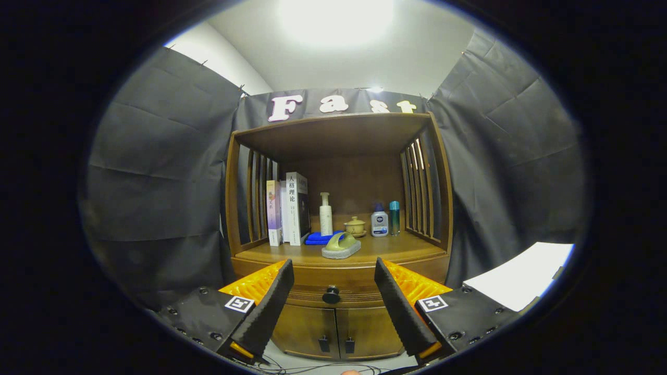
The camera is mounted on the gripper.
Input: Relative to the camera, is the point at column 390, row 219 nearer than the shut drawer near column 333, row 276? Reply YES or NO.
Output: NO.
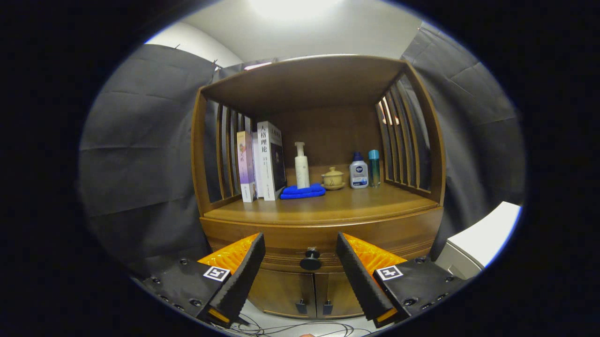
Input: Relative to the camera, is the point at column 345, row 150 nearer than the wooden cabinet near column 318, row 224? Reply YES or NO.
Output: NO.
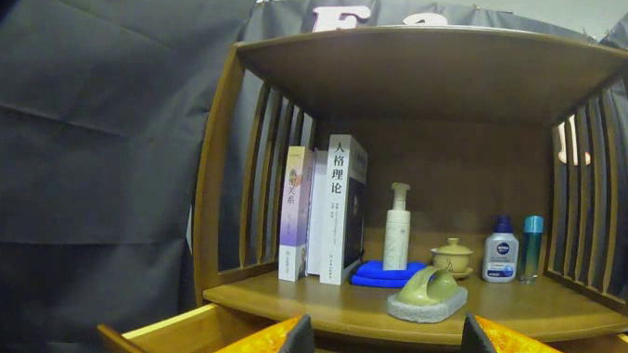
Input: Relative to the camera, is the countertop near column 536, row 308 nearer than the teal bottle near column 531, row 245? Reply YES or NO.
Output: YES.
